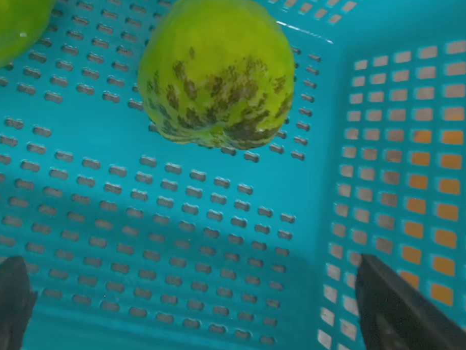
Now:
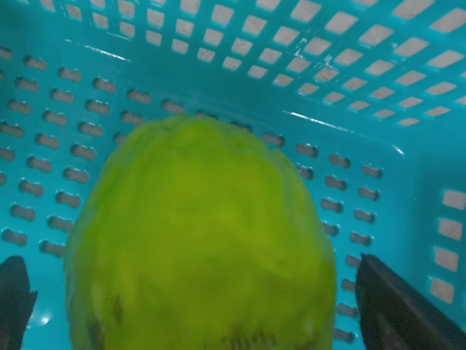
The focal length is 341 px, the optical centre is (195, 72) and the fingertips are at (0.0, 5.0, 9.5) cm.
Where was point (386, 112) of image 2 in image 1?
[322, 11]
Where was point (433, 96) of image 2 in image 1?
out of view
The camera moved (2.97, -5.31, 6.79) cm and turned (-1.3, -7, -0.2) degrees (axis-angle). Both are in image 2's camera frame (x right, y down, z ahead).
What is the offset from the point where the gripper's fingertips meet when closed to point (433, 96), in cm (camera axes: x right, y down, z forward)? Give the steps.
In image 1: out of view, so can't triangulate
Depth ~ 11.8 cm
Right of the camera = (x - centre x) * depth / focal length = (433 - 195) * 11.8 / 341 = 8.2 cm
Down from the camera = (y - centre y) * depth / focal length = (96 - 72) * 11.8 / 341 = 0.8 cm
From the fingertips = (right, down, depth) - fingertips = (8.2, 0.8, 11.8) - (0.0, 5.0, 9.5) = (8.2, -4.2, 2.3) cm
Between the fingers? no
